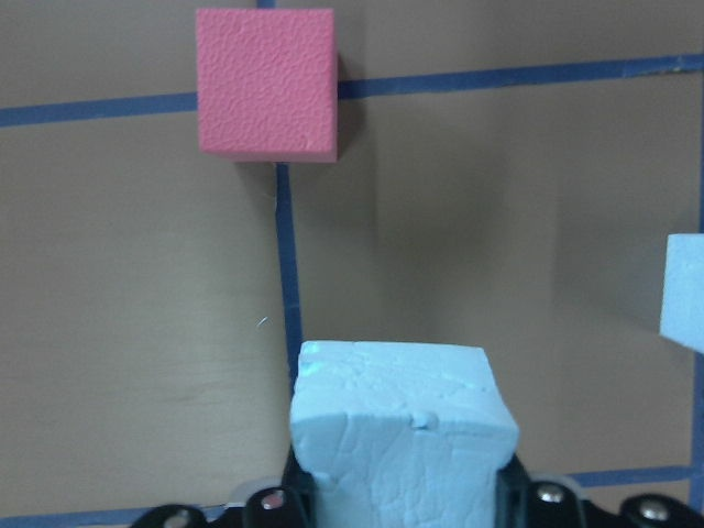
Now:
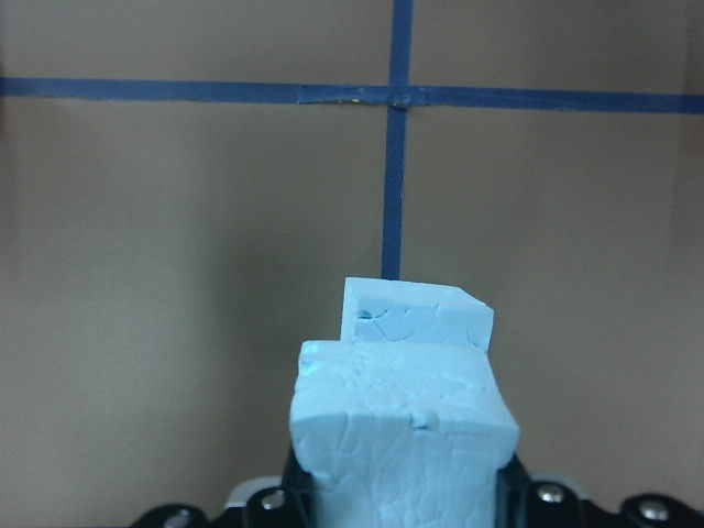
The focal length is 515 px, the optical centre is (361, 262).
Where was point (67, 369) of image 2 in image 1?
[413, 335]
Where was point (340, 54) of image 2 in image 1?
[661, 29]
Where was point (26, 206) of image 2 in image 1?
[383, 191]
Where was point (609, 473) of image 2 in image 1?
out of view
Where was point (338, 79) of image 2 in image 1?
[659, 52]
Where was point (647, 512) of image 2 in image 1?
on the gripper
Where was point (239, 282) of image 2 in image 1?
[566, 244]
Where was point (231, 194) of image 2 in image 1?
[562, 164]
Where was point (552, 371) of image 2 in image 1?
out of view
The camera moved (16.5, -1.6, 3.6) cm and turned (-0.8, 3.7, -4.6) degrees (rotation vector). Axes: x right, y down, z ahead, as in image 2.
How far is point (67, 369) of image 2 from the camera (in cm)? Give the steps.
Same point in image 1: (413, 335)
Lens distortion: small
Without the rotation = (413, 335) rotated by (0.8, -3.7, 4.6) degrees = (374, 330)
Shift in x = 374 − 67 = 307 px
Pixels from centre = 374 − 361 = 13 px
Depth = (focal length × move right − pixels from centre × move ahead) ÷ shift = (515 × 16.5 − 13 × 3.6) ÷ 307 = (8497.5 − 46.8) ÷ 307 = 8450.7 ÷ 307 = 27.5 cm
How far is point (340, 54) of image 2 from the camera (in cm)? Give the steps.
Same point in image 1: (661, 29)
Lens distortion: small
Without the rotation = (661, 29) rotated by (0.8, -3.7, 4.6) degrees = (637, 52)
Shift in x = 637 − 340 = 297 px
Pixels from centre = 637 − 361 = 276 px
Depth = (focal length × move right − pixels from centre × move ahead) ÷ shift = (515 × 16.5 − 276 × 3.6) ÷ 297 = (8497.5 − 993.6) ÷ 297 = 7503.9 ÷ 297 = 25.3 cm
